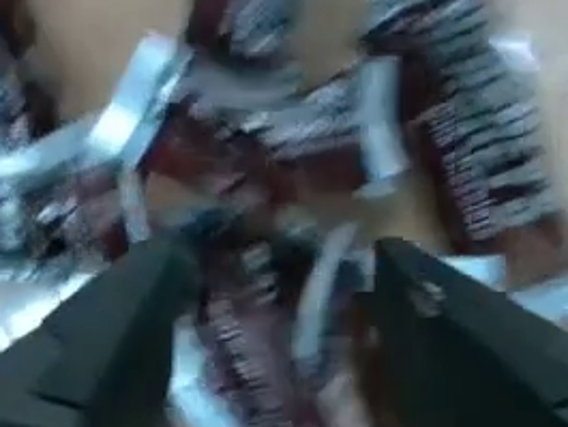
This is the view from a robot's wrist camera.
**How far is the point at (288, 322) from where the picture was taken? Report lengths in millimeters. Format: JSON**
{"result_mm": 145}

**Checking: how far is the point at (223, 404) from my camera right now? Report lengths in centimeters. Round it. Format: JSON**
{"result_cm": 14}

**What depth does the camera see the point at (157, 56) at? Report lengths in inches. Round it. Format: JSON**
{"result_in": 5}

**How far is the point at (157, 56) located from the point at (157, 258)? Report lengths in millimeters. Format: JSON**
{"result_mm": 54}

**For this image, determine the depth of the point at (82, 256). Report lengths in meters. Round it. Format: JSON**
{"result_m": 0.15}

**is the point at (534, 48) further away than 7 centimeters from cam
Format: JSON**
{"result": true}

